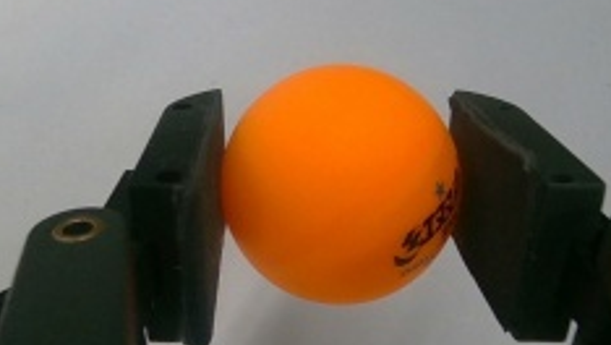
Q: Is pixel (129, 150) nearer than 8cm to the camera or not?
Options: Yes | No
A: No
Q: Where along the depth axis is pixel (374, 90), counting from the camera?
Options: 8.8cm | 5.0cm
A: 8.8cm
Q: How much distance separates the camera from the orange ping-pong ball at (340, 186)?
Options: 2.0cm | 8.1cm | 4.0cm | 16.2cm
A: 8.1cm
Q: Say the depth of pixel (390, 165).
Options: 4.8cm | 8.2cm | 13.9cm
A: 8.2cm
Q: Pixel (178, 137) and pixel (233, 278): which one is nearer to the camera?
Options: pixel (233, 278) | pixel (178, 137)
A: pixel (178, 137)
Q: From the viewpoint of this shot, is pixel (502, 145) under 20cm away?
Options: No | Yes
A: Yes
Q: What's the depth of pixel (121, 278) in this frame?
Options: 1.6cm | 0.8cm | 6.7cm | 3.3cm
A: 6.7cm
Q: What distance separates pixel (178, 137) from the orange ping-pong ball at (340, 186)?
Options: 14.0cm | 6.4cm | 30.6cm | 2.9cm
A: 2.9cm
